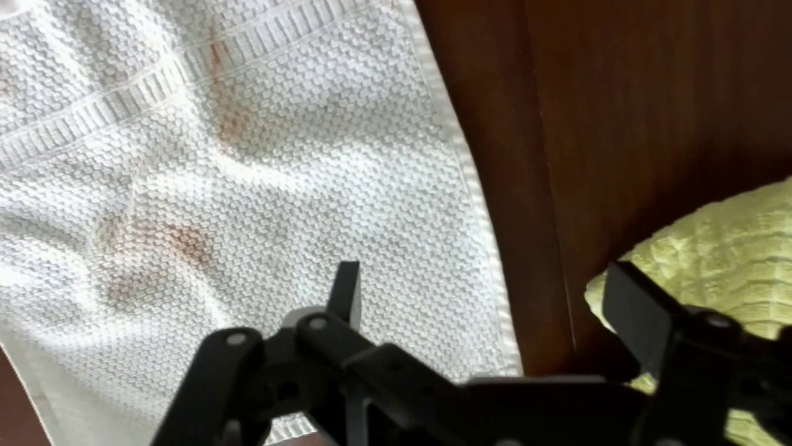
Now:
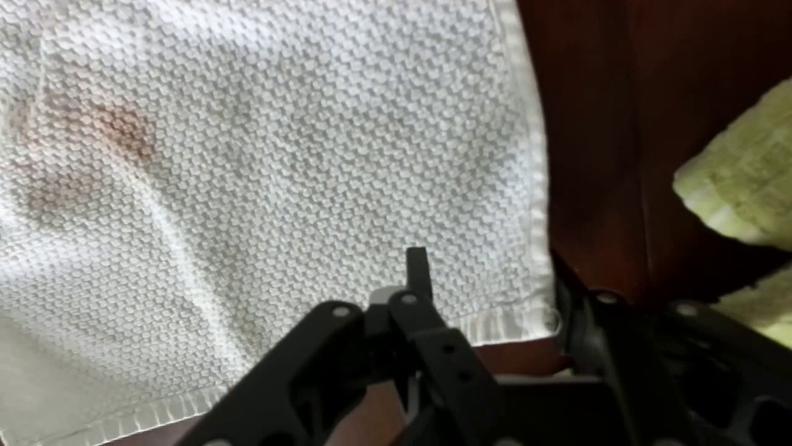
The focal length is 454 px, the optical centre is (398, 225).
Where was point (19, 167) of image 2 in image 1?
[105, 269]
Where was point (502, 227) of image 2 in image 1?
[471, 316]
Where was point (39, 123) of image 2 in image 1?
[125, 239]
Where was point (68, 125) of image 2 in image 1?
[146, 239]
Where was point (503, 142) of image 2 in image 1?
[470, 260]
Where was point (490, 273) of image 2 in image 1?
[464, 348]
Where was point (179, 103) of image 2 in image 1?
[233, 226]
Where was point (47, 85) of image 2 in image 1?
[135, 214]
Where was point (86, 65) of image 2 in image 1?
[165, 199]
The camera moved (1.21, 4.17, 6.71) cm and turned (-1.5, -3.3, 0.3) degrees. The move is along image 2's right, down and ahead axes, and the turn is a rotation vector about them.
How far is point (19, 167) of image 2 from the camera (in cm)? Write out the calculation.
Match in image 1: (105, 269)
Lens distortion: small
Corrected for the turn = (105, 269) rotated by (1.5, 3.3, -0.3) degrees = (142, 257)
Disparity in x = 142 − 19 = 123 px
Pixels from centre = 142 − 398 = -256 px
Depth = (focal length × move right − pixels from centre × move ahead) ÷ disparity = (454 × 1.21 − (-256) × 6.71) ÷ 123 = (549.34 − (-1717.76)) ÷ 123 = 2267.1 ÷ 123 = 18.4 cm
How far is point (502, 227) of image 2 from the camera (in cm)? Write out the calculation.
Match in image 1: (471, 316)
Lens distortion: small
Corrected for the turn = (471, 316) rotated by (1.5, 3.3, -0.3) degrees = (498, 304)
Disparity in y = 304 − 227 = 77 px
Pixels from centre = 304 − 225 = 79 px
Depth = (focal length × move down − pixels from centre × move ahead) ÷ disparity = (454 × 4.17 − 79 × 6.71) ÷ 77 = (1893.18 − 530.09) ÷ 77 = 1363.09 ÷ 77 = 17.7 cm
